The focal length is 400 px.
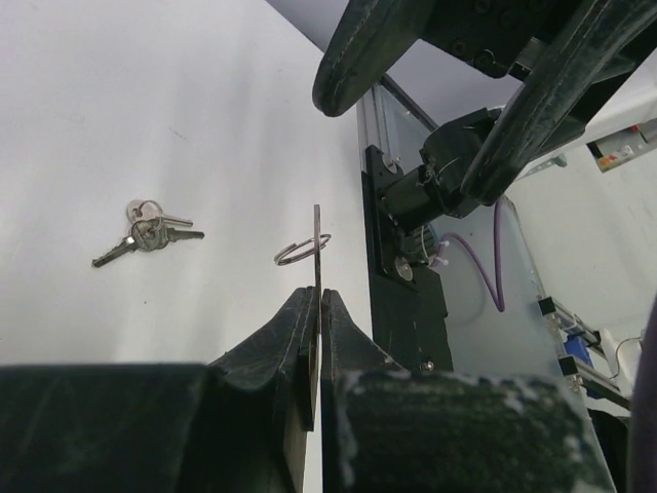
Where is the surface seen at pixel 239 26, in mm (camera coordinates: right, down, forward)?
(-101, -243, 433)

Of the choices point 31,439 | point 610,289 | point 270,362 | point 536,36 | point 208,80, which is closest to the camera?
point 31,439

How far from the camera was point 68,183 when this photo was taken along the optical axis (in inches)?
8.93

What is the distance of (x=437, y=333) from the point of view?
1.471 ft

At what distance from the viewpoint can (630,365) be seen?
0.903 meters

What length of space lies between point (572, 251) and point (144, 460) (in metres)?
2.946

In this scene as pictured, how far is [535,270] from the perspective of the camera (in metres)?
0.897

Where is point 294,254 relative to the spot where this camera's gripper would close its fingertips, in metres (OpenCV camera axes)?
(-0.028, -0.013, 0.189)

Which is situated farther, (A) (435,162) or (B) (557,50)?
(A) (435,162)

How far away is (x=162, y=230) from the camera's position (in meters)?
0.253

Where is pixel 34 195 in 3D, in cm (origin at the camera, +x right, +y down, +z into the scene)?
(-15.9, -2.9, 21.1)

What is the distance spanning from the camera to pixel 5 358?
0.175 metres

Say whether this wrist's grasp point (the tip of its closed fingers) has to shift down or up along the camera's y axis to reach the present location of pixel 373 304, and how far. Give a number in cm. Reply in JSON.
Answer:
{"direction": "down", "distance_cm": 3.6}

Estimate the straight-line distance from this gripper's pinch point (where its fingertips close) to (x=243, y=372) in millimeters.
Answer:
77

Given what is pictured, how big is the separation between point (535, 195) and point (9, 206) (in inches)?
121.46

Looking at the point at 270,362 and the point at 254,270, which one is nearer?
the point at 270,362

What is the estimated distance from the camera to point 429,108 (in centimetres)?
72.6

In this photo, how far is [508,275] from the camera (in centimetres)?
73.3

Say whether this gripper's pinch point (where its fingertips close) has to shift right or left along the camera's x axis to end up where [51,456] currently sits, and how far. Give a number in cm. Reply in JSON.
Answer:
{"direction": "left", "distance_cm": 1.7}

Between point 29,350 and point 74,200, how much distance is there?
86 millimetres

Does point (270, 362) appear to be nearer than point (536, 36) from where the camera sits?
Yes

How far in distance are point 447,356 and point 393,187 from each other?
199mm

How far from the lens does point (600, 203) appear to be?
2.534 m

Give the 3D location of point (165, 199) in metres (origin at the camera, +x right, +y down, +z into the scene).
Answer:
(-0.113, -0.034, 0.270)

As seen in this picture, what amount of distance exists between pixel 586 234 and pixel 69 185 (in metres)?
2.888

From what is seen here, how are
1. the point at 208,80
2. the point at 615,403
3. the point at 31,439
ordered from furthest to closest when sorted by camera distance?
the point at 615,403 > the point at 208,80 > the point at 31,439

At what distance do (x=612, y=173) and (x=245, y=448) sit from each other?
10.261 ft
